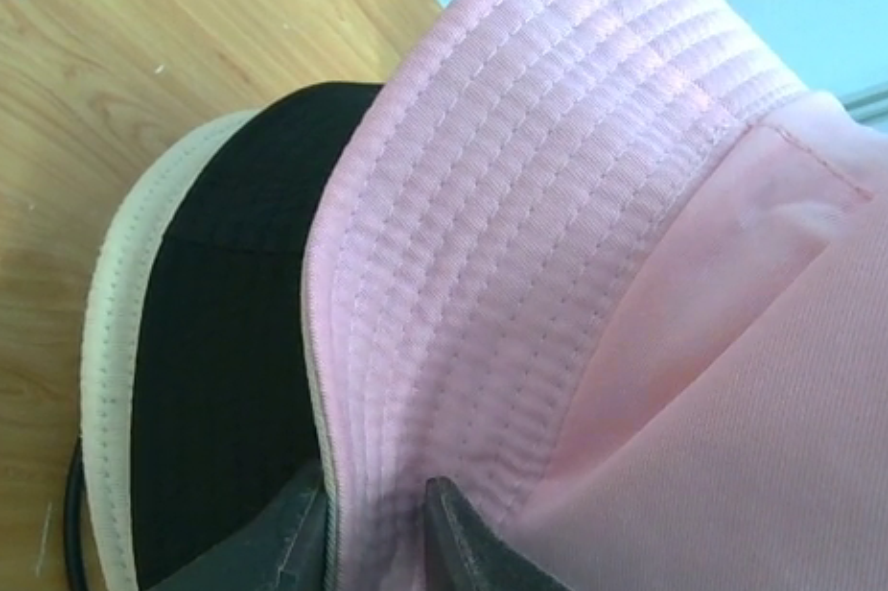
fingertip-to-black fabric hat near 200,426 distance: 45 millimeters
